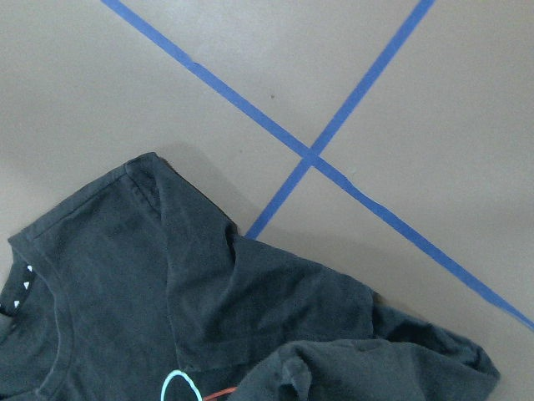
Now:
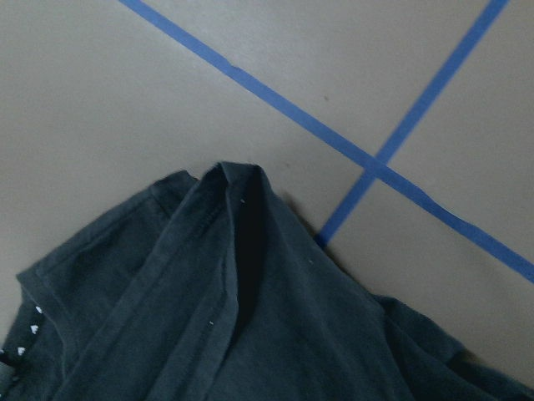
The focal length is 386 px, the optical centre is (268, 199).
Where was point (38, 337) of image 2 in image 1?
[31, 292]
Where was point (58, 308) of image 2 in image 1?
[48, 266]
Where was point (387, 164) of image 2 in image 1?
[320, 155]
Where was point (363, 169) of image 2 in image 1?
[300, 158]
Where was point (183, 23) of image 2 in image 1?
[148, 19]
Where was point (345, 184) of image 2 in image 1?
[286, 169]
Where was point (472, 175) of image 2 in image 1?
[385, 166]
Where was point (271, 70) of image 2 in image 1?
[227, 68]
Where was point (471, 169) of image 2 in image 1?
[384, 161]
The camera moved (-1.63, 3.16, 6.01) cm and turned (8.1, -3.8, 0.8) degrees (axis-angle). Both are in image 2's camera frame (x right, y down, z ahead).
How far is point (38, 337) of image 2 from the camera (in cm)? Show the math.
Same point in image 1: (31, 292)
Lens distortion: small
With the camera's turn undone = (31, 292) rotated by (-8.1, 3.8, -0.8) degrees = (57, 351)
Shift in x = 57 − 38 = 19 px
Pixels from centre = 57 − 268 = -211 px
Depth = (focal length × move right − pixels from centre × move ahead) ÷ shift = (386 × (-1.63) − (-211) × 6.01) ÷ 19 = (-629.18 − (-1268.11)) ÷ 19 = 638.93 ÷ 19 = 33.6 cm
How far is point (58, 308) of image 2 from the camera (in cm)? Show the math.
Same point in image 1: (48, 266)
Lens distortion: small
With the camera's turn undone = (48, 266) rotated by (-8.1, 3.8, -0.8) degrees = (75, 324)
Shift in x = 75 − 58 = 17 px
Pixels from centre = 75 − 268 = -193 px
Depth = (focal length × move right − pixels from centre × move ahead) ÷ shift = (386 × (-1.63) − (-193) × 6.01) ÷ 17 = (-629.18 − (-1159.93)) ÷ 17 = 530.75 ÷ 17 = 31.2 cm
